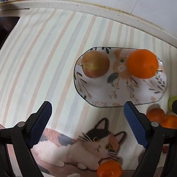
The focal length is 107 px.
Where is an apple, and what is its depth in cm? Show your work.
Position in the image: (95, 64)
Endpoints: (82, 67), (109, 59)
Apparent size = √((109 − 82)² + (67 − 59)²) = 28 px
Actual size ≈ 6.5 cm
Distance from the camera = focal length × actual size / apparent size = 107 × 6.5 / 28 = 24.8 cm
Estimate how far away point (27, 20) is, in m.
0.350
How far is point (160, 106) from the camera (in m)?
0.266
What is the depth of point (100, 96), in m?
0.263
